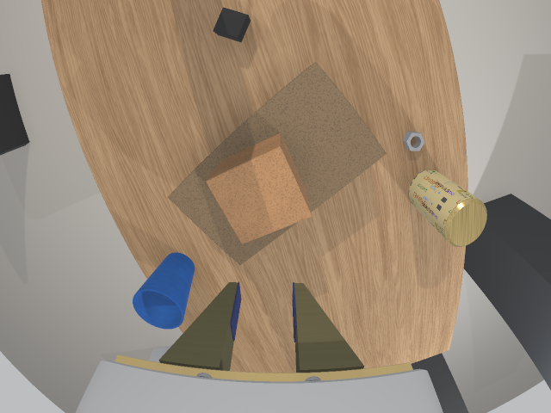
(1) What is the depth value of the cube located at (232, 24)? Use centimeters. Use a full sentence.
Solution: Along the camera's viewing axis, the cube located at (232, 24) is 28.1 cm out.
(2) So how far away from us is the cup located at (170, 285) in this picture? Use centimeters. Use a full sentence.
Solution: In this image, the depth of the cup located at (170, 285) is roughly 36.3 cm.
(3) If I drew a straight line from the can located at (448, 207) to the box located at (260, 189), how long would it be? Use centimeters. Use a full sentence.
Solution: The distance of the can located at (448, 207) from the box located at (260, 189) is about 22.3 cm.
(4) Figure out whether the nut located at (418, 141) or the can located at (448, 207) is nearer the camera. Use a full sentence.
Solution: Of the can located at (448, 207) and the nut located at (418, 141), the lower depth value goes to the can.
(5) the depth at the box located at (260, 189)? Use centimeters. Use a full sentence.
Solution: The camera sees the box located at (260, 189) at a depth of 23.1 cm.
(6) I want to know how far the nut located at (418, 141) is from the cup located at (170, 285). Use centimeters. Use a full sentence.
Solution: The straight-line distance between the nut located at (418, 141) and the cup located at (170, 285) is 40.4 cm.
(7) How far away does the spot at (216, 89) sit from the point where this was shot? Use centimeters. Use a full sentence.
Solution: The photo places the spot at (216, 89) at a depth of 34.3 cm.
